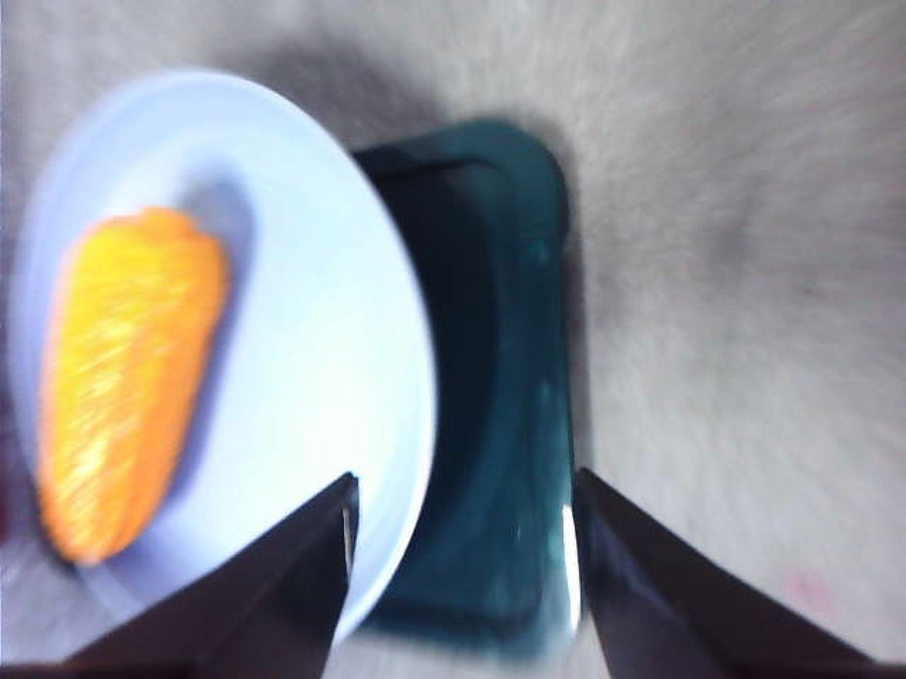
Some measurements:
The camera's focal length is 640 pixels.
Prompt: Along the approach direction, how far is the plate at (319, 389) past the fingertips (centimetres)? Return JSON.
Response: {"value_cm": 9.9}

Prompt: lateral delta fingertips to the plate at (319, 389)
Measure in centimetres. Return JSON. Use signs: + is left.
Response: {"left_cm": 5.2}

